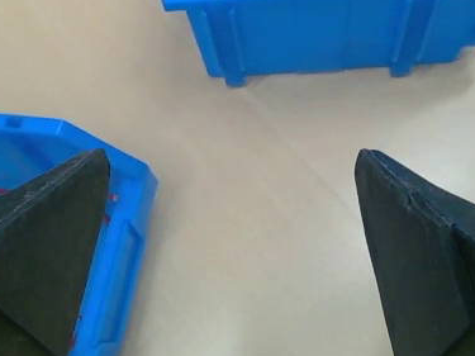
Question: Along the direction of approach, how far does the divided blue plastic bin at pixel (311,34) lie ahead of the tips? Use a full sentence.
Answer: The along-axis distance from the fingertips to the divided blue plastic bin at pixel (311,34) works out to 18.9cm.

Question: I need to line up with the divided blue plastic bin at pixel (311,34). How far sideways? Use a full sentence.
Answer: The lateral move that lines the hand up with the divided blue plastic bin at pixel (311,34) is 5.1cm to the right.

